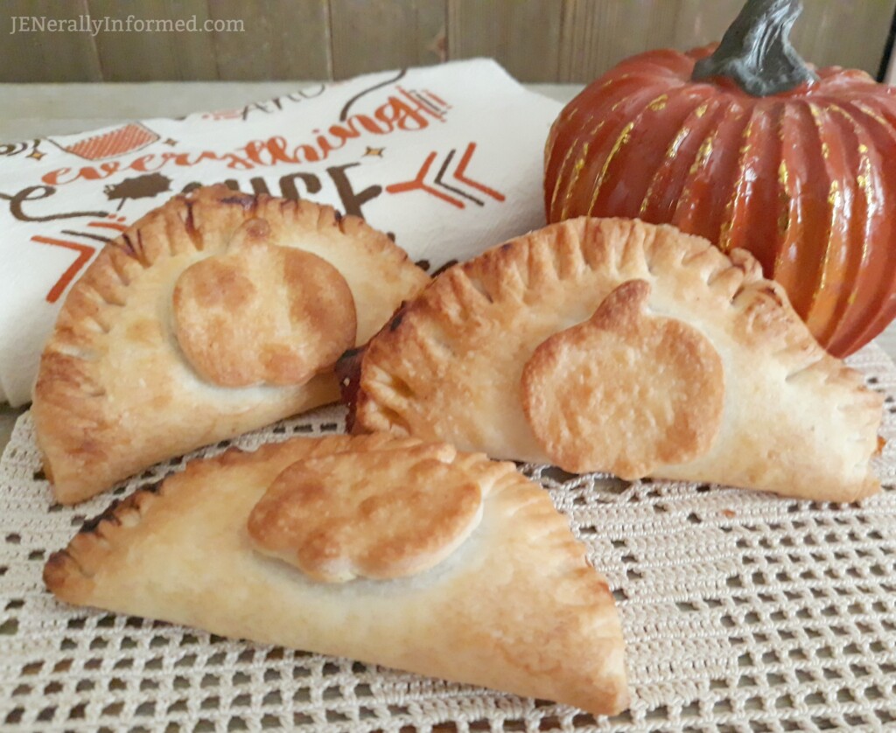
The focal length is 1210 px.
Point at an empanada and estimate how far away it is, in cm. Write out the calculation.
Location: (362, 564)
Opposite edges: (88, 524), (612, 605)
Apparent size = √((612 - 88)² + (605 - 524)²) = 530 px
Actual size ≈ 11.2 cm
Depth = focal length × actual size / apparent size = 1210 × 11.2 / 530 = 25.6 cm
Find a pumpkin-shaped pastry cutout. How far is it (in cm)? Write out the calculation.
Location: (369, 513)
Opposite edges: (249, 530), (482, 495)
Apparent size = √((482 - 249)² + (530 - 495)²) = 236 px
Actual size ≈ 5.0 cm
Depth = focal length × actual size / apparent size = 1210 × 5.0 / 236 = 25.6 cm
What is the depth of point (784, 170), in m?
0.293
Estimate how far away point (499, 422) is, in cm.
28.8
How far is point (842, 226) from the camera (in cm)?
29.6
